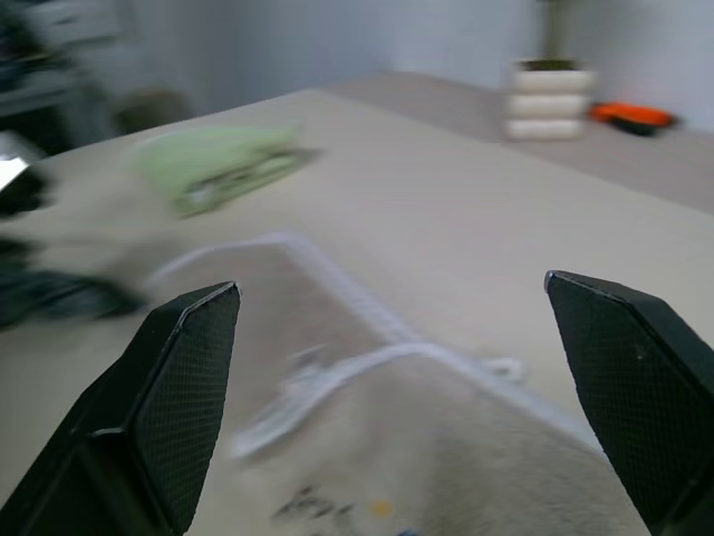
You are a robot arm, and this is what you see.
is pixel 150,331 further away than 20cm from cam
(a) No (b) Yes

(a) No

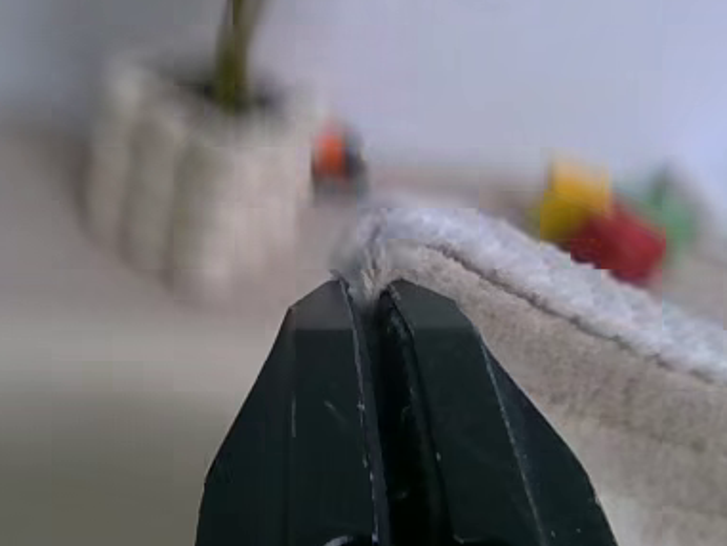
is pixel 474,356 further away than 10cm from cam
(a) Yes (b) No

(b) No

